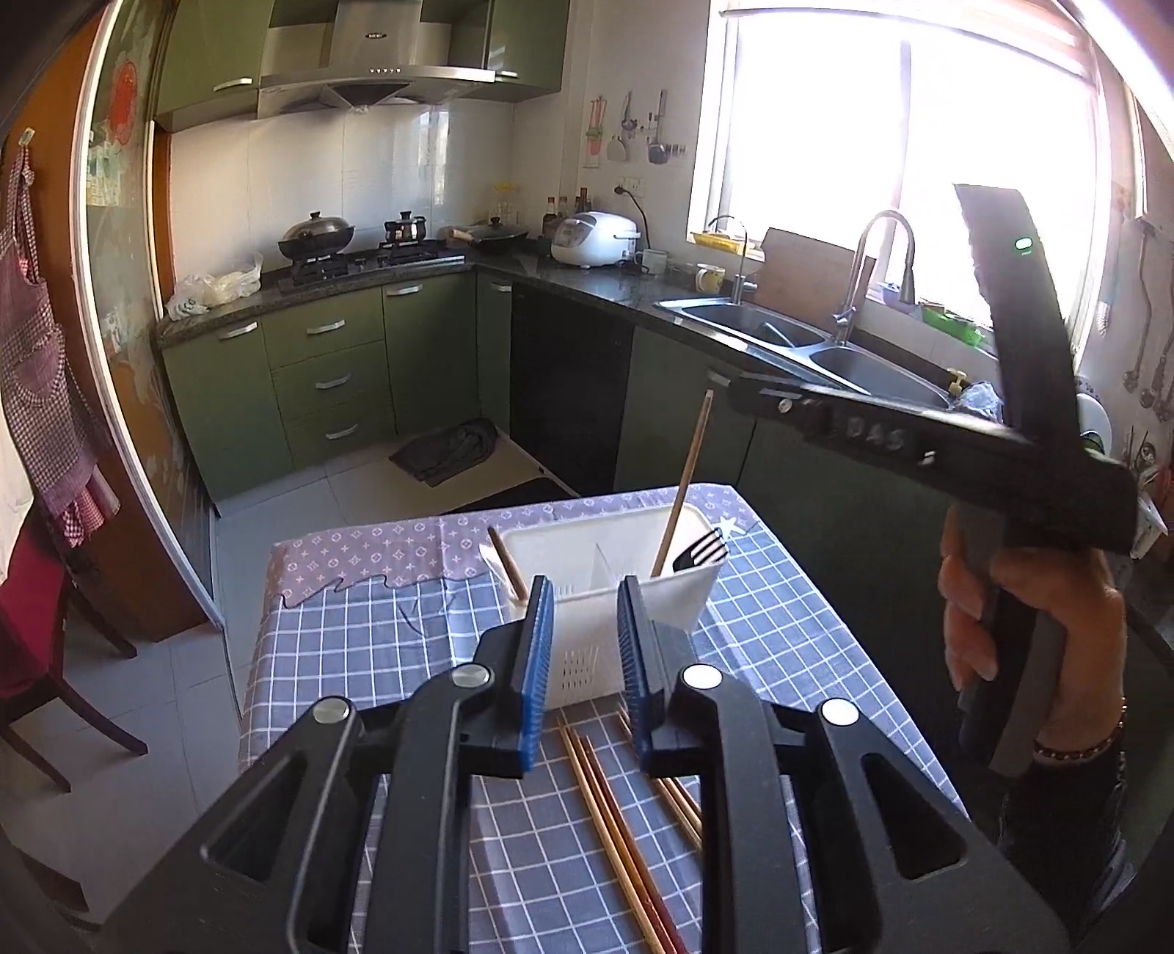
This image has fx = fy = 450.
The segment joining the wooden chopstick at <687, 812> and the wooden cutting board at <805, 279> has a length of 139.3cm.
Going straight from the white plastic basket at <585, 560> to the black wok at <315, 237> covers 168.5cm.
